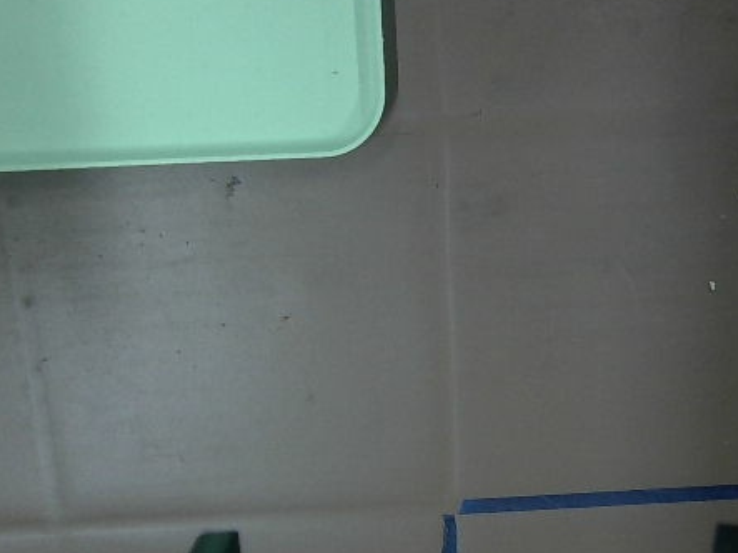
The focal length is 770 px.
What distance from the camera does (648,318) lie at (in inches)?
17.79

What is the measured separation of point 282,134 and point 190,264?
0.301 ft

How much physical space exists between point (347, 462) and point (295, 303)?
105mm

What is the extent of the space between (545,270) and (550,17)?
141mm

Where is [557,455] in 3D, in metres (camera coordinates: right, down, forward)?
(0.116, 0.111, 0.474)

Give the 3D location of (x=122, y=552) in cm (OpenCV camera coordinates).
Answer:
(-15.4, 17.3, 49.5)

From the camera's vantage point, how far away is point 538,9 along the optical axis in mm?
412

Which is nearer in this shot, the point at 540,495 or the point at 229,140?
the point at 229,140

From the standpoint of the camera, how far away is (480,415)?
46.8 cm

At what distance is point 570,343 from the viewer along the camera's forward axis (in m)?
0.46

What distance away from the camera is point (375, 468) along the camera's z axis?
0.48 meters

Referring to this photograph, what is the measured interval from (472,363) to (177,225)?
7.44 inches

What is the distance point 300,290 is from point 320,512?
14.3cm

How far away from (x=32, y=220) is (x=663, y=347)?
373 millimetres

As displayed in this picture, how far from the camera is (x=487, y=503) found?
19.00 inches

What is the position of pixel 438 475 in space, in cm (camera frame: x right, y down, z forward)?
(4.3, 12.3, 47.8)

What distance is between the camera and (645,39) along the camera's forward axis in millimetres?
414

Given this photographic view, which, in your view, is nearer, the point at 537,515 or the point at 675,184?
the point at 675,184

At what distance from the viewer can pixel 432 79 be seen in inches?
16.62

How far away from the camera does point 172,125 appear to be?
0.43 m

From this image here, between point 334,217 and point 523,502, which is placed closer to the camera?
point 334,217
